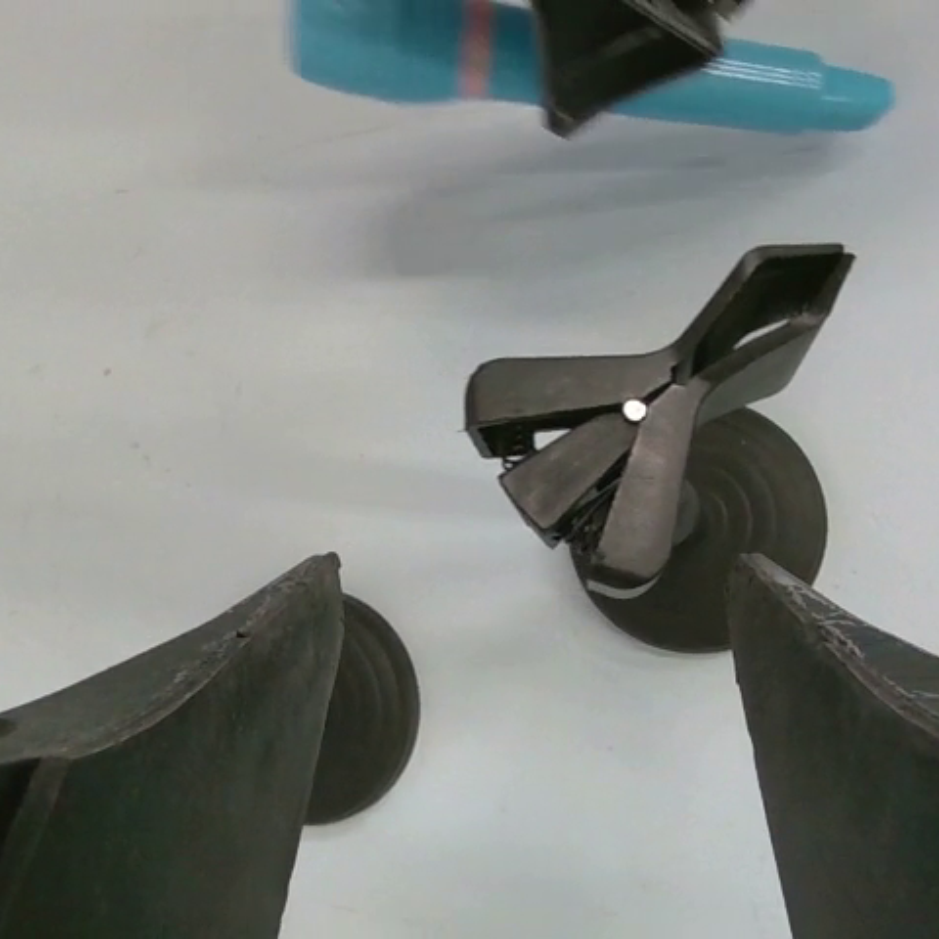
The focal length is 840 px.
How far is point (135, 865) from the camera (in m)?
0.073
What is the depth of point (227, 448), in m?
0.439
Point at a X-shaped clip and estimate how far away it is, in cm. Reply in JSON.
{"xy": [589, 488], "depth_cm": 15.3}
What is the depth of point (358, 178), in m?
0.435
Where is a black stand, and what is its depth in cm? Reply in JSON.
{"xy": [372, 724], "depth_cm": 38.7}
